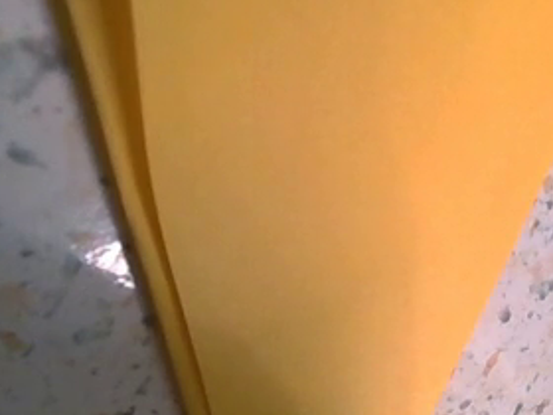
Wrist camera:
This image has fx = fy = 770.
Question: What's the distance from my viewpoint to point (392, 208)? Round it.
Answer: approximately 8cm

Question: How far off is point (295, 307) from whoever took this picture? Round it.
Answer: approximately 7cm

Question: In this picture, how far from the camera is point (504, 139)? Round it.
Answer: approximately 8cm

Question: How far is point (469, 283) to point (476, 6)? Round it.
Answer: approximately 3cm

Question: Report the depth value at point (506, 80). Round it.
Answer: approximately 8cm

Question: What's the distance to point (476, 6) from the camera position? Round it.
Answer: approximately 7cm

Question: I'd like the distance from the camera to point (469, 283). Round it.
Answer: approximately 9cm

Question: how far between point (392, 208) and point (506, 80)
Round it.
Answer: approximately 2cm

